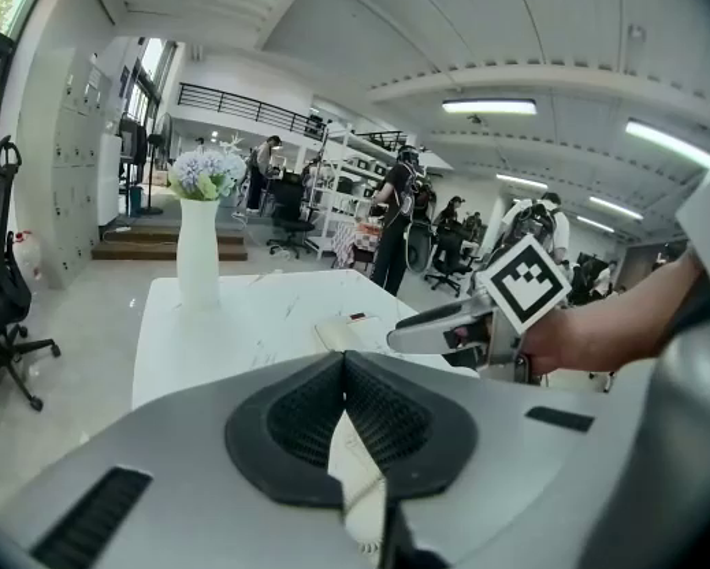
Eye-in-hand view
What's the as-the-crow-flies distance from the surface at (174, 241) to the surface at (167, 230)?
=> 17.7 centimetres
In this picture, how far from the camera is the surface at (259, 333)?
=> 40.0 centimetres
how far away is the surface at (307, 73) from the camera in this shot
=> 209.7 centimetres
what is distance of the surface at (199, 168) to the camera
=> 25.2 centimetres
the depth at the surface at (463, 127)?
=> 307.2 centimetres
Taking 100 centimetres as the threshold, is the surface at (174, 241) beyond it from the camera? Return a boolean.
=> true
